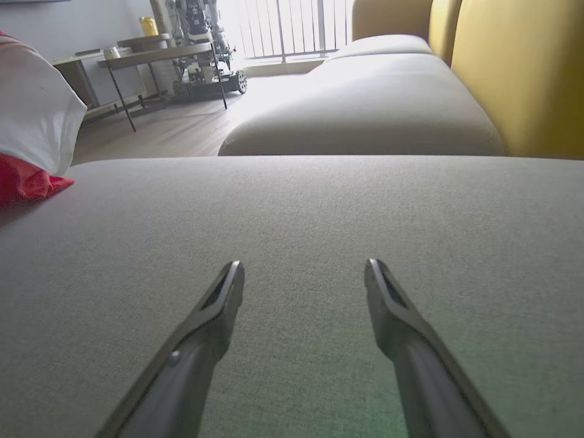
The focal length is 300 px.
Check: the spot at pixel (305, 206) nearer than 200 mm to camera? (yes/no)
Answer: No
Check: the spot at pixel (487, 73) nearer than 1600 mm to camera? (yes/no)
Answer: Yes
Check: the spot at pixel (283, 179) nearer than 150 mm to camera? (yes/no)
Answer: No
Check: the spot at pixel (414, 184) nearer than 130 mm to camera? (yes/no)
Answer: No
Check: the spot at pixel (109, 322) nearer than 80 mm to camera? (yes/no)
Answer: No
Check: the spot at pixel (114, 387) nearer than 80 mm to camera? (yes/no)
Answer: No
